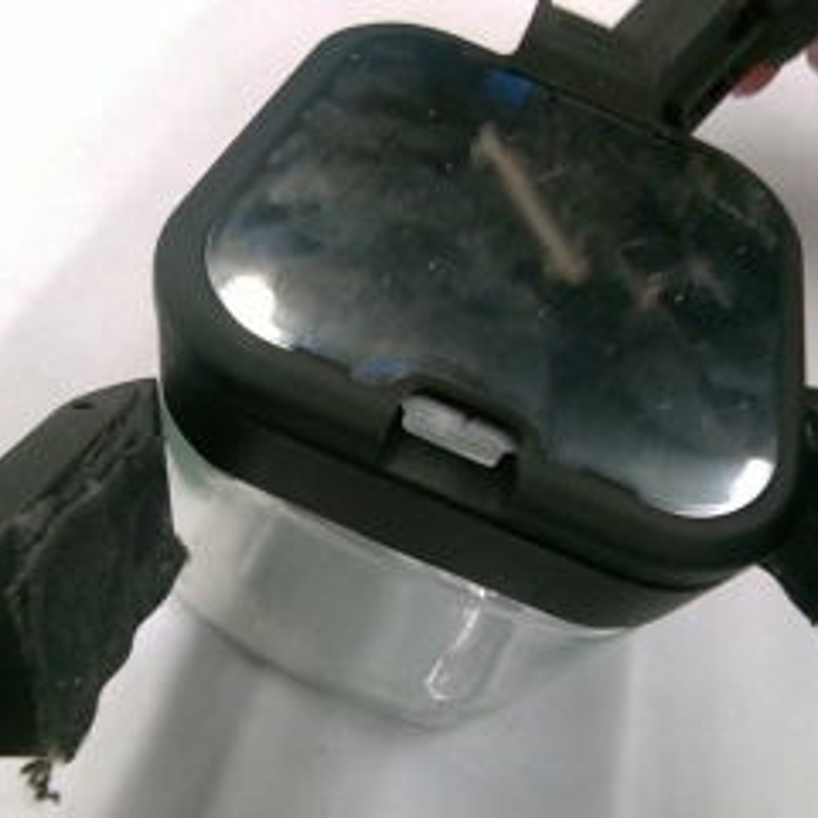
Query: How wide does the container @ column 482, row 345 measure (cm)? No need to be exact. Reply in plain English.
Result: To fit around the container @ column 482, row 345, the fingers should spread 7cm.
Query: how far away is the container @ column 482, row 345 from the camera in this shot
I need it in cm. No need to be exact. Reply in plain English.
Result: The container @ column 482, row 345 appears at a camera distance of 8cm.
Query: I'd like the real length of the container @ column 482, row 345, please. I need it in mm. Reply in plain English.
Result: In real life, the container @ column 482, row 345 is about 103mm long.
